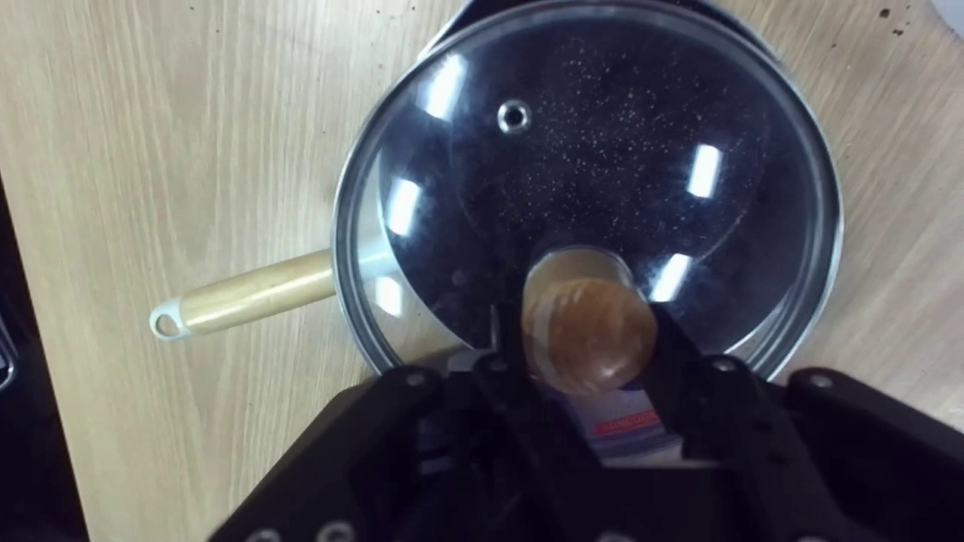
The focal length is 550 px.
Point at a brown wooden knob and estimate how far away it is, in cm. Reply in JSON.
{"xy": [587, 318], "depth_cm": 15.1}
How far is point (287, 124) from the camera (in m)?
0.316
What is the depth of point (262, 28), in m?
0.293
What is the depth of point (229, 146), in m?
0.336
